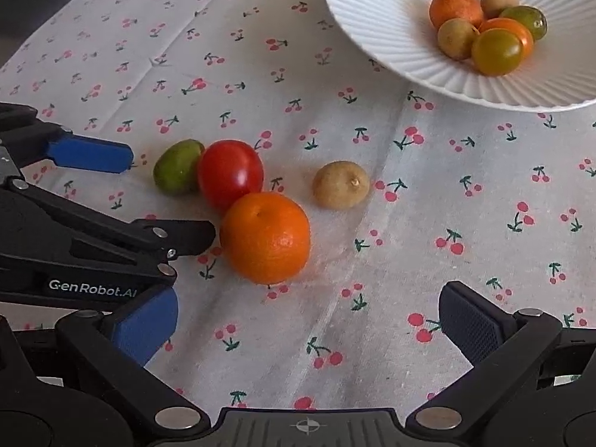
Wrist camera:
<question>To end up at the small brown fruit at [342, 184], should the red tomato at [229, 175] be nudged left or right?</question>
<answer>right</answer>
<question>From this view, does the small brown fruit at [342, 184] appear wider than 60 mm? Reply YES or NO.</question>
<answer>NO</answer>
<question>Vertically in the image, from the white ribbed plate at [380, 6] to the small brown fruit at [342, 184]: up or down?</question>
<answer>down</answer>
<question>If the robot picked up the red tomato at [229, 175], which way would it have to carry it in the image to reach the white ribbed plate at [380, 6], down or up?</question>
<answer>up</answer>
<question>Which 3D move takes the small brown fruit at [342, 184] to the green tomato at [177, 166], stated as camera left/right, up/down and forward/back distances? Report lengths in mm.</question>
<answer>left 89 mm, up 10 mm, forward 21 mm</answer>
<question>Moving the green tomato at [177, 166] horizontally to reach the white ribbed plate at [380, 6]: right or left?</question>
<answer>right</answer>
